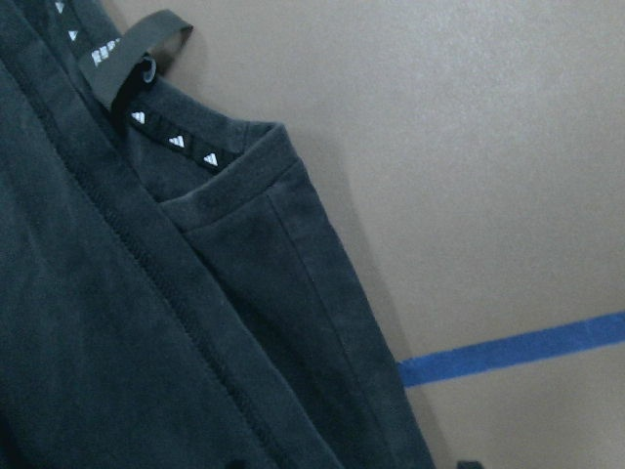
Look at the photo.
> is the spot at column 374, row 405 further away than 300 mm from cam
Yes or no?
no
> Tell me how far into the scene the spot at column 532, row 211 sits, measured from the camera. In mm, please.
around 163 mm
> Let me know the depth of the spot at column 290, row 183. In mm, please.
around 177 mm
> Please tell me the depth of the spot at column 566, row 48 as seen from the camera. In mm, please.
around 167 mm
